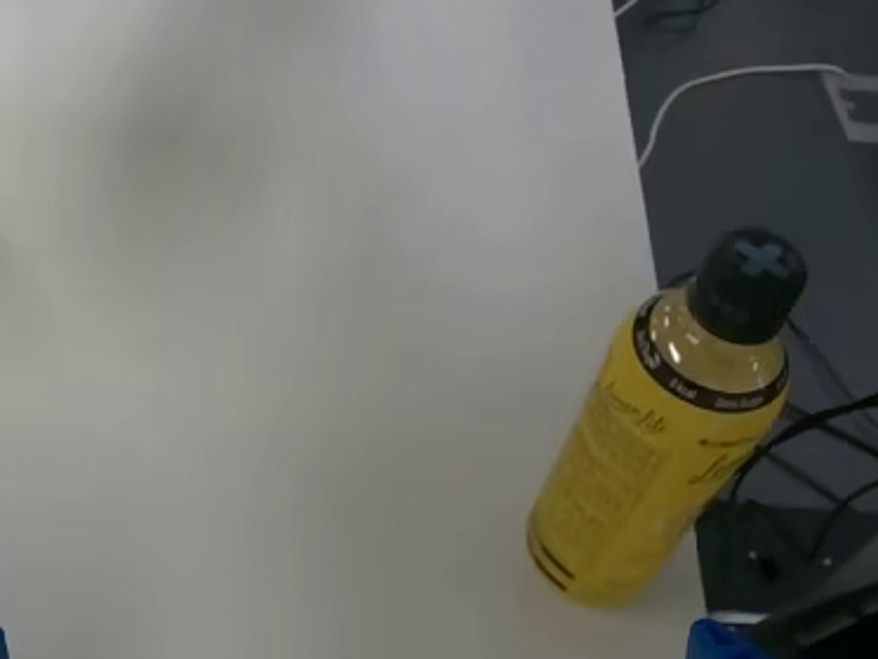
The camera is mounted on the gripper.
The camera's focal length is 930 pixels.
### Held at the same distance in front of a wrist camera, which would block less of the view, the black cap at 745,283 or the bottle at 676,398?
the black cap

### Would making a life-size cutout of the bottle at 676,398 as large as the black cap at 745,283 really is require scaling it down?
yes

